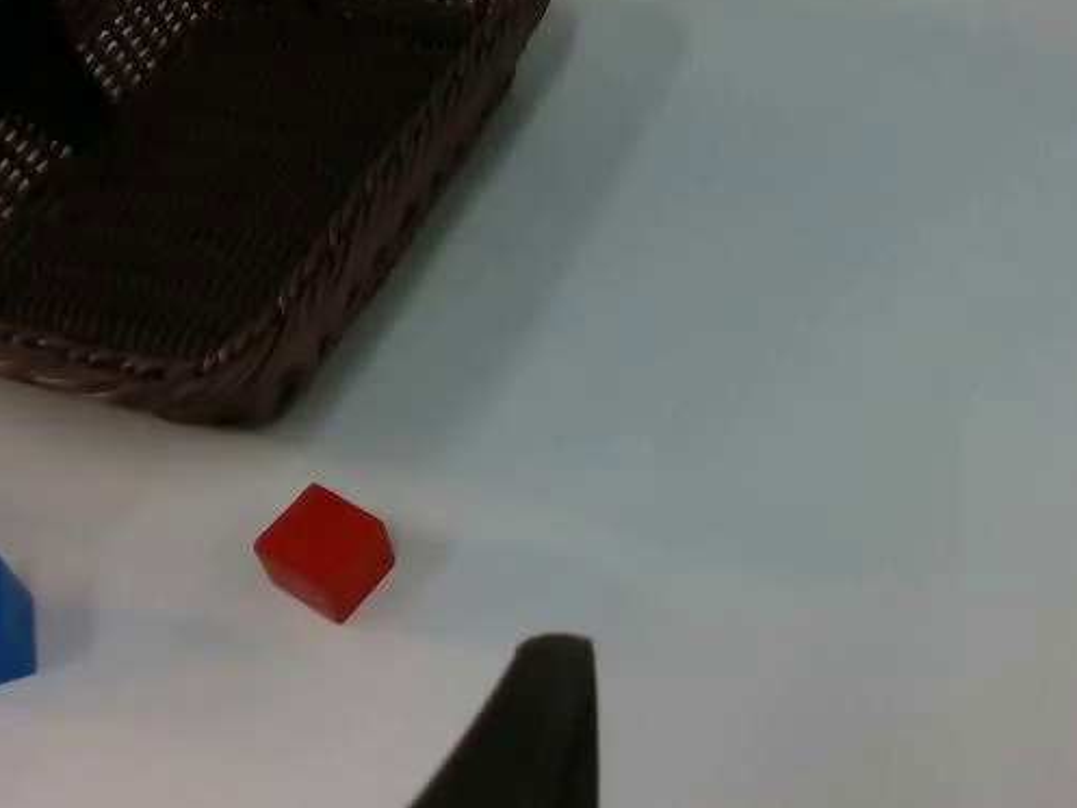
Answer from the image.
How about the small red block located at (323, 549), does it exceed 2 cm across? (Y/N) Y
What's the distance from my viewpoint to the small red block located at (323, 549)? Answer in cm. 41.5 cm
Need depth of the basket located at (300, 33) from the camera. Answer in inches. 24.5 in
